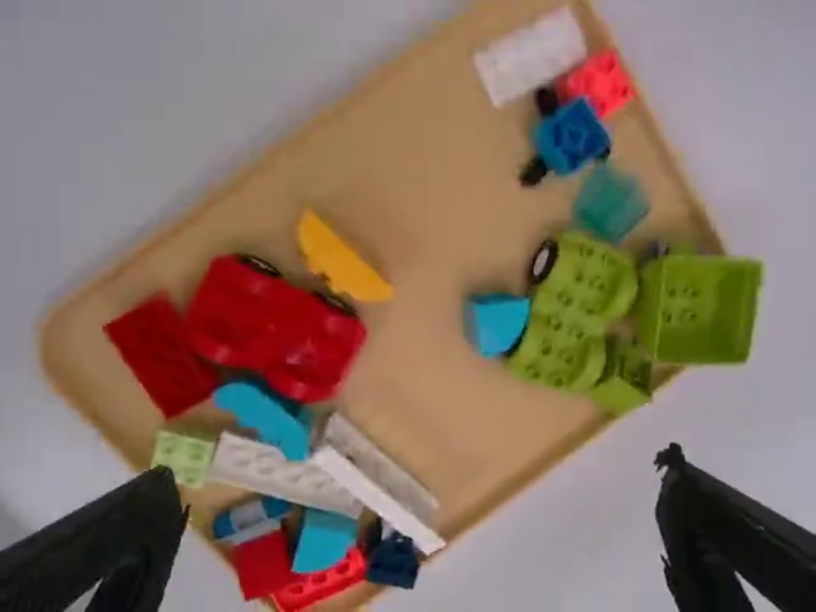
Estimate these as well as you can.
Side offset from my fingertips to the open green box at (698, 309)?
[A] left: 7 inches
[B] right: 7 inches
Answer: [B] right: 7 inches
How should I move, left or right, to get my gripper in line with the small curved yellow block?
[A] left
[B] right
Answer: [A] left
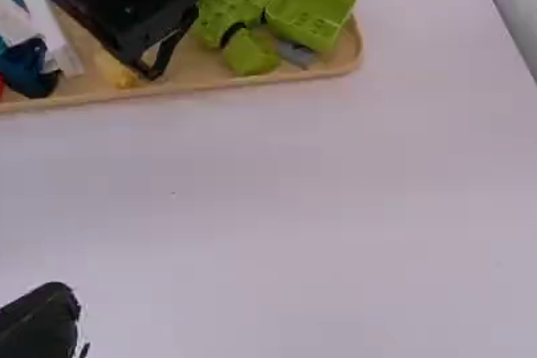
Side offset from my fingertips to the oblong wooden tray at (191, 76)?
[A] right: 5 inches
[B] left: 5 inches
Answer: [B] left: 5 inches
